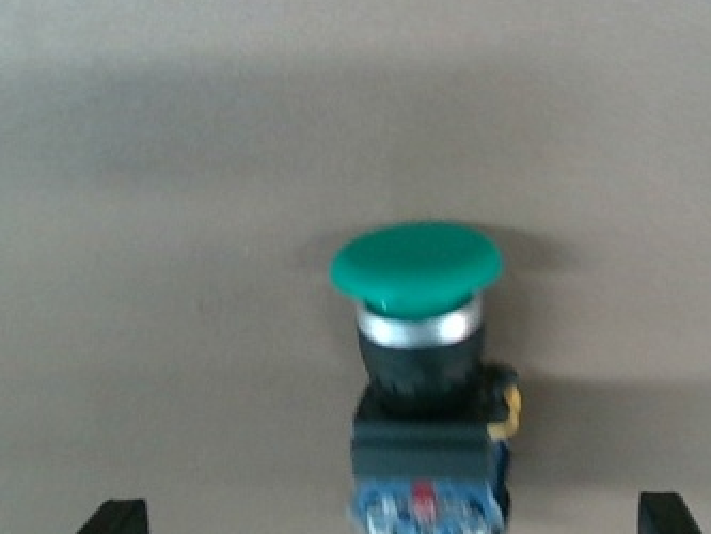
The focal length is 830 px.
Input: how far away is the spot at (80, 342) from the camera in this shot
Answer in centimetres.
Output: 23.9 centimetres
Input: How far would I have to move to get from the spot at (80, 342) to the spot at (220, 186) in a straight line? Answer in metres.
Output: 0.063 metres
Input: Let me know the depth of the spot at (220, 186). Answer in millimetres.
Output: 214 millimetres
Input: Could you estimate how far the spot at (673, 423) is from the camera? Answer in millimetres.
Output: 203 millimetres
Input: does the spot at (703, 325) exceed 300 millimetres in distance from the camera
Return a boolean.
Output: False
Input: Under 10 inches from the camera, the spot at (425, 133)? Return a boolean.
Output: True
